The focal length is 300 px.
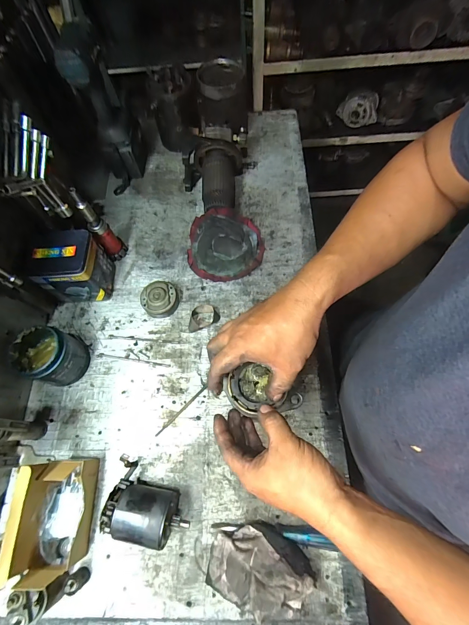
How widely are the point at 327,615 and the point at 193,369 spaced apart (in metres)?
0.415

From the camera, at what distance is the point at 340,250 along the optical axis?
0.323 metres

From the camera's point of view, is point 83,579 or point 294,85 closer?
point 83,579

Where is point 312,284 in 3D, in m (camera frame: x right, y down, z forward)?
(0.082, -0.029, 0.312)

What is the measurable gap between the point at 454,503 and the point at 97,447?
516 millimetres

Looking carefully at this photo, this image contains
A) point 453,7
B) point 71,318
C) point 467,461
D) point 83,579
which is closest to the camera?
point 467,461

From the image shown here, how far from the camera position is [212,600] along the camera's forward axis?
439 mm

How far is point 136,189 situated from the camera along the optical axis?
2.454 ft

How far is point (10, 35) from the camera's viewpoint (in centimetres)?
48.2

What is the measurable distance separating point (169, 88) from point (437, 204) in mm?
615

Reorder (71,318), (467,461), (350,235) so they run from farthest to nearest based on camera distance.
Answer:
(71,318) → (350,235) → (467,461)

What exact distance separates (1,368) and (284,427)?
487mm

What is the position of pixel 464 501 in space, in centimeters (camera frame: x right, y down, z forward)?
(18.8, 15.4, 24.2)

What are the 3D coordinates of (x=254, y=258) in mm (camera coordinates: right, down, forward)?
(44, -118, 647)

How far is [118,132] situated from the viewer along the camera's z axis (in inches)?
25.36

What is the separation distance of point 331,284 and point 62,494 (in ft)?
1.647

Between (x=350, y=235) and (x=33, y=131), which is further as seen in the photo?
(x=33, y=131)

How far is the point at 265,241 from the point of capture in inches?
26.75

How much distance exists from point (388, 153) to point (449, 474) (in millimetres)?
2170

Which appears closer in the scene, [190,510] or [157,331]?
[190,510]

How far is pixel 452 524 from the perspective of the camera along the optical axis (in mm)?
270

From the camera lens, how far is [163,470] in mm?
508

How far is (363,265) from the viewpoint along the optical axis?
327 millimetres
